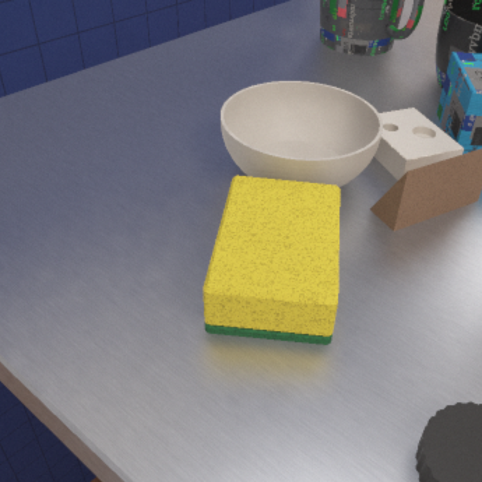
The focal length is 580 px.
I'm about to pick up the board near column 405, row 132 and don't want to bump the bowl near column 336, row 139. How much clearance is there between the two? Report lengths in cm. 1.4
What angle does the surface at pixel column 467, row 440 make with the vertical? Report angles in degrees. 90
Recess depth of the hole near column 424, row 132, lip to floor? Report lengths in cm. 0.6
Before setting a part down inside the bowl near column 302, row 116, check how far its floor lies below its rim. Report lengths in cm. 3.9
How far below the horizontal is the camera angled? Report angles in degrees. 40
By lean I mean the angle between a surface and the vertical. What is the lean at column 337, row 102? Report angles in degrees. 8
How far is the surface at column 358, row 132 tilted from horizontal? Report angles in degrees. 65
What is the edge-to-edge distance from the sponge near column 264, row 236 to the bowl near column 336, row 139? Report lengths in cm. 0.5
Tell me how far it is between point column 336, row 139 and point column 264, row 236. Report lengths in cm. 15.5
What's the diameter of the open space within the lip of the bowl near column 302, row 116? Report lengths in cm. 10.6
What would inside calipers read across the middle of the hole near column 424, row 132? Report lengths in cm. 1.8
